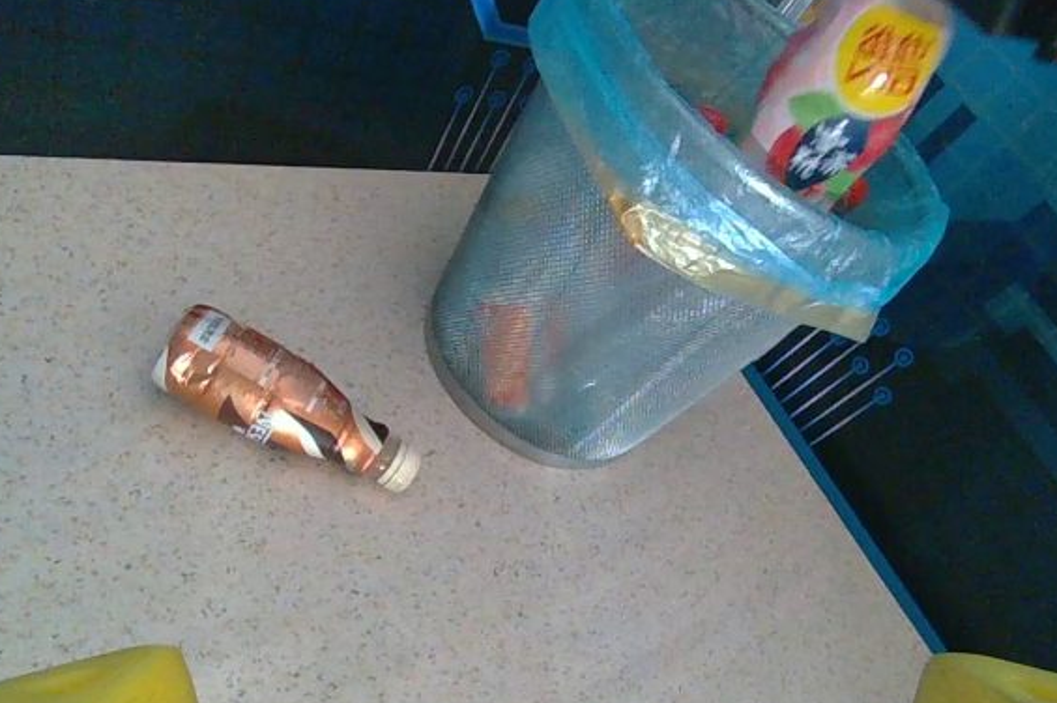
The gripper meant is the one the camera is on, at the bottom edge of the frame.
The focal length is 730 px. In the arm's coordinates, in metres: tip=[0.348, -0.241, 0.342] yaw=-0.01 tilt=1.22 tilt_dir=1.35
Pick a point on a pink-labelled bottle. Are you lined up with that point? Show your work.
Pink-labelled bottle: at (840, 88)
Going straight down, the gripper lands: below the picture
Offset right in the picture ≈ 0.137 m
Offset up in the picture ≈ 0.283 m
Picture right, in the arm's axes = (cos(yaw), sin(yaw)) = (cos(-0.01), sin(-0.01)) = (1.000, -0.010)
Picture up, in the arm's axes = (-sin(yaw), cos(yaw)) = (0.010, 1.000)
Move = offset right × picture right + offset up × picture up = 0.137 × (1.000, -0.010) + 0.283 × (0.010, 1.000) = (0.140, 0.282) m
New position = tip + move = (0.348, -0.241) + (0.140, 0.282) = (0.488, 0.041) m
Distance to move = √(0.140² + 0.282²) = 0.315 m
Lined up (within 0.02 m)? 0.315 ≥ 0.02, so no
